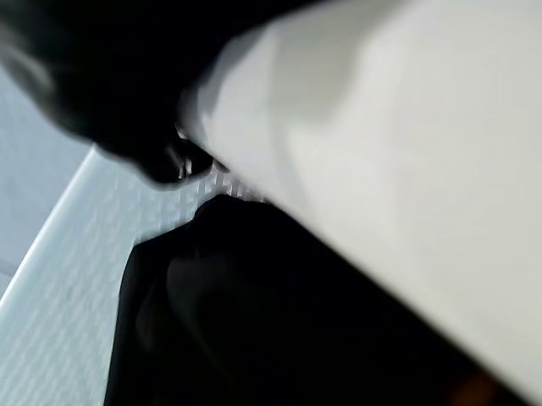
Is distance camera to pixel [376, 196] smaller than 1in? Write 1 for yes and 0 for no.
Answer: 0
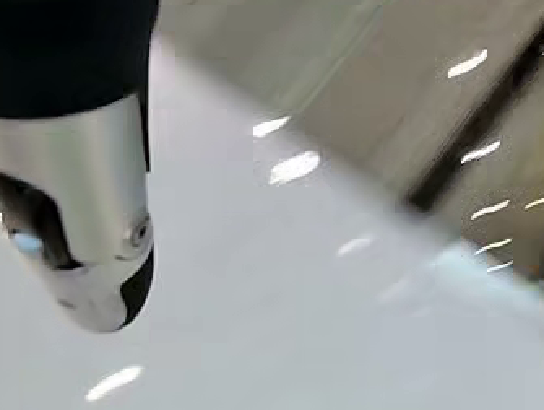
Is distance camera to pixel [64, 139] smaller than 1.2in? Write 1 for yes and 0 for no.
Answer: 0
